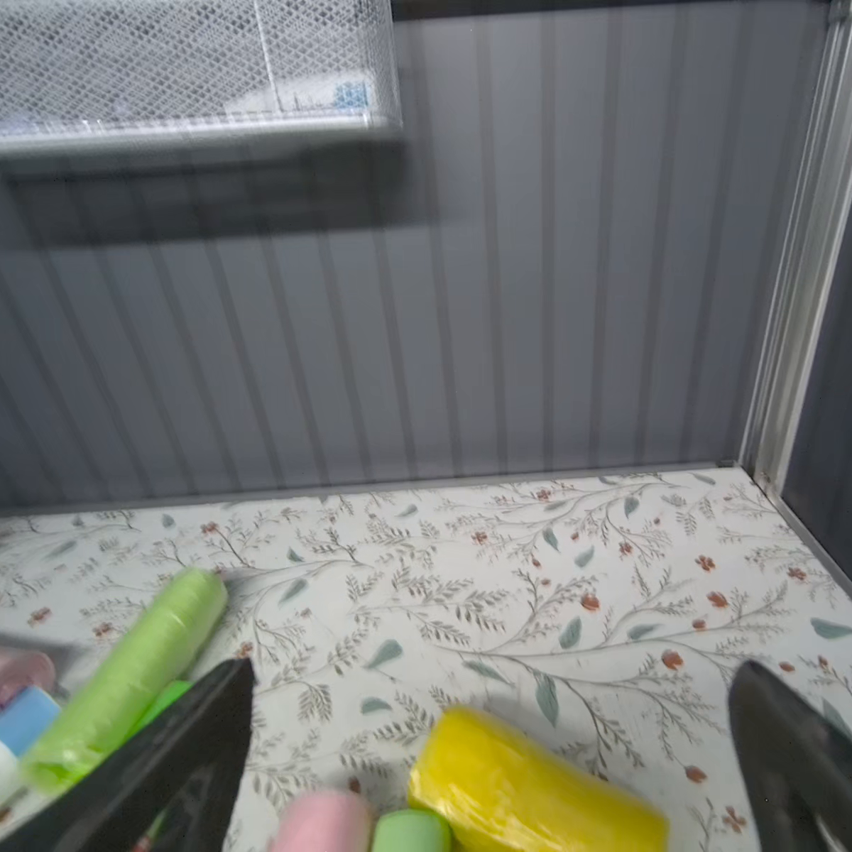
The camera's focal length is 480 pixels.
Horizontally, the green roll at (154, 654) is offset from the gripper to the left.
The remaining forward travel before the fingers are even with the green roll at (154, 654) is 0.169 meters.
To be level with the yellow roll at (513, 796), the gripper must still advance 0.081 meters.
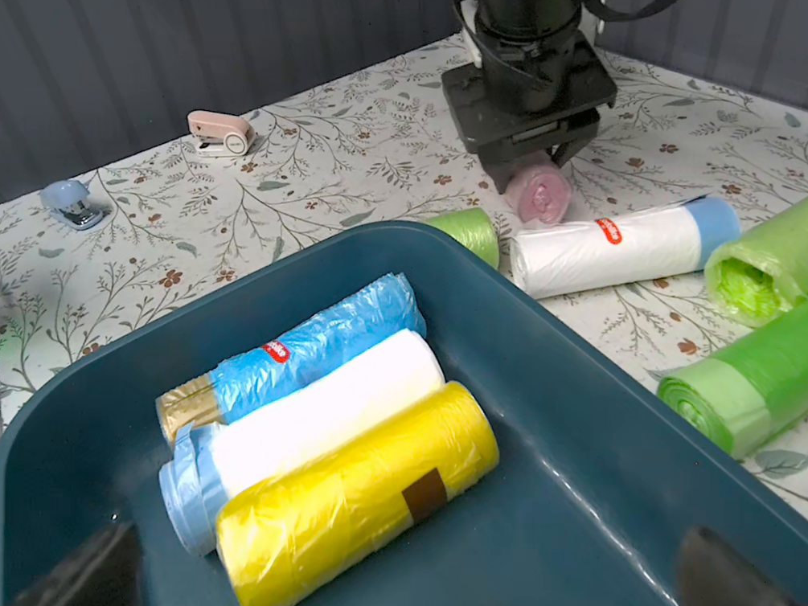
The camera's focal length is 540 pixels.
Horizontally, the yellow roll at (320, 515) is offset from the gripper to the left.
The remaining forward travel before the fingers are even with the white roll at (572, 257) is 0.255 meters.
To be level with the yellow roll at (320, 515), the gripper must still advance 0.097 meters.
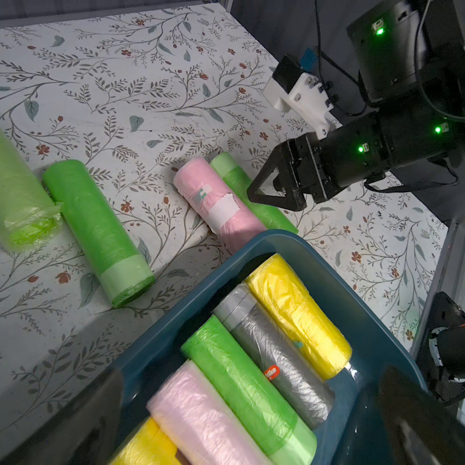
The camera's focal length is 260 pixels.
Horizontally, the pink roll at (207, 192) is offset from the gripper to the left.
The remaining forward travel before the fingers are even with the pink roll at (207, 192) is 0.233 meters.
